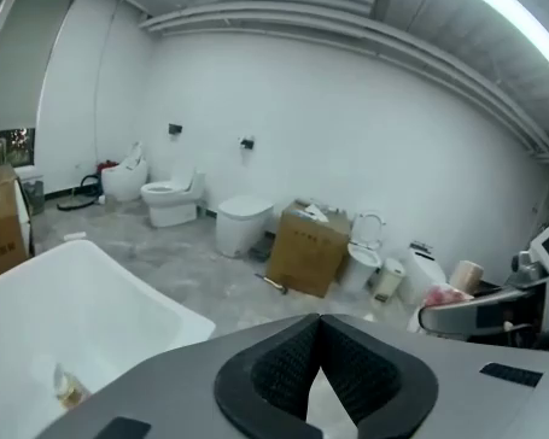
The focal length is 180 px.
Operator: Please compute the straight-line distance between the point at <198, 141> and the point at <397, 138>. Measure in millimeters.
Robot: 2432 millimeters
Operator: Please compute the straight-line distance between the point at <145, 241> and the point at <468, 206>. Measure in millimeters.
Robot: 3661 millimeters
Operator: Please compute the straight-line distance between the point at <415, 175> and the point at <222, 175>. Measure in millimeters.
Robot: 2333 millimeters
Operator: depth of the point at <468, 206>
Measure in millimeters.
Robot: 1468 millimeters
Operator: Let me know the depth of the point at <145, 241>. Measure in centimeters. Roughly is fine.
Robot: 167 centimeters
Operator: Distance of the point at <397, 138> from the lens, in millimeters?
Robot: 1601 millimeters
